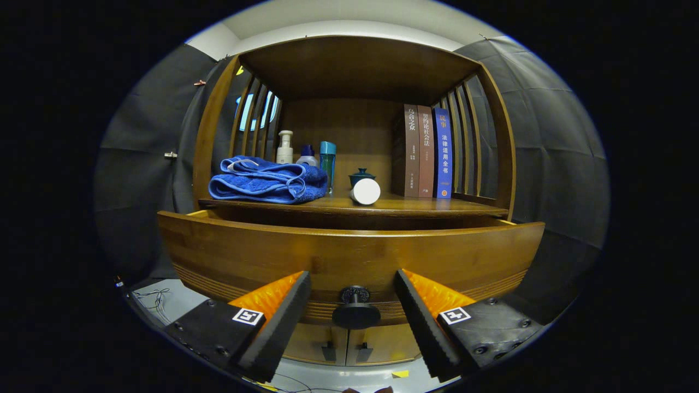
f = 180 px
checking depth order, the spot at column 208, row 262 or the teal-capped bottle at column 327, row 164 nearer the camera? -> the spot at column 208, row 262
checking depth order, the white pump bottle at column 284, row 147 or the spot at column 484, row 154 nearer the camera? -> the white pump bottle at column 284, row 147
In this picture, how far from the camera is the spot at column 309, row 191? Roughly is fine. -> ~25 cm
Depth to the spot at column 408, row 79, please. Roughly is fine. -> ~35 cm
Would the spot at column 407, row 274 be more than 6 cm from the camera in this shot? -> yep
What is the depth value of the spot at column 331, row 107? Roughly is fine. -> ~52 cm
